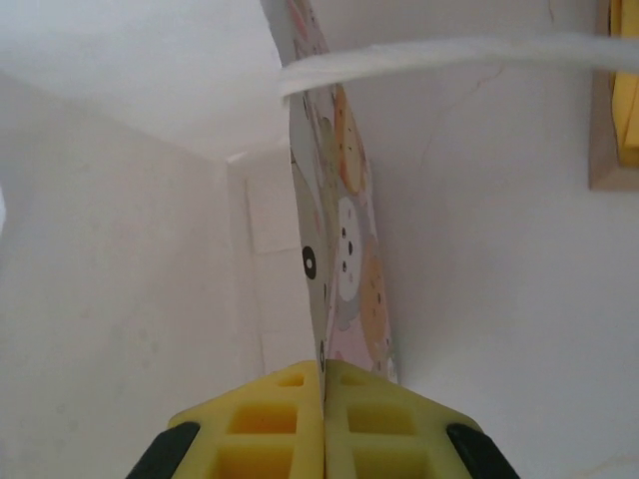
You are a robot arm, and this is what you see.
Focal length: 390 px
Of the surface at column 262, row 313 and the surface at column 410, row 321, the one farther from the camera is the surface at column 262, row 313.
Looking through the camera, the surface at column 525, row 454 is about twenty-seven centimetres away.
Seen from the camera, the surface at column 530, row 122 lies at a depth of twenty-nine centimetres.
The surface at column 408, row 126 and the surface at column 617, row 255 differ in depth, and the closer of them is the surface at column 617, row 255.
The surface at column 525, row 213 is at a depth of twenty-eight centimetres.
